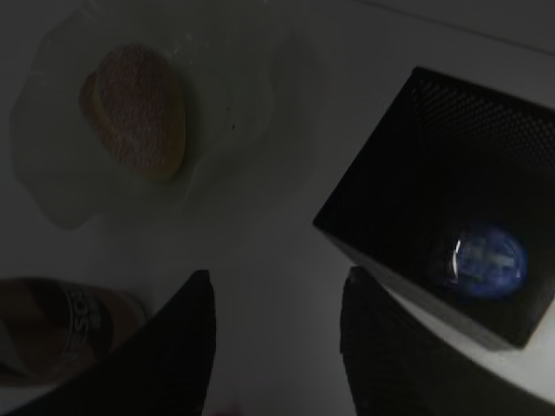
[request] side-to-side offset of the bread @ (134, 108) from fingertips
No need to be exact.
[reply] left: 9 centimeters
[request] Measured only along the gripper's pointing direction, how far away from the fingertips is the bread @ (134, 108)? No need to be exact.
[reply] 18 centimeters
